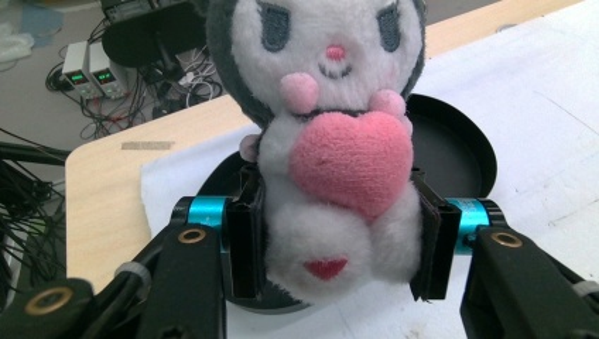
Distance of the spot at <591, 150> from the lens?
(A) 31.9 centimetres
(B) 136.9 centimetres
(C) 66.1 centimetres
A
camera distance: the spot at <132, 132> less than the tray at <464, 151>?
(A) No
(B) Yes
A
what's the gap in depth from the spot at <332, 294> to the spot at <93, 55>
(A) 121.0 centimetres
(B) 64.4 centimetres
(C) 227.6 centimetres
A
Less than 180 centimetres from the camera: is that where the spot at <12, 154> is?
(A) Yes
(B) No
A
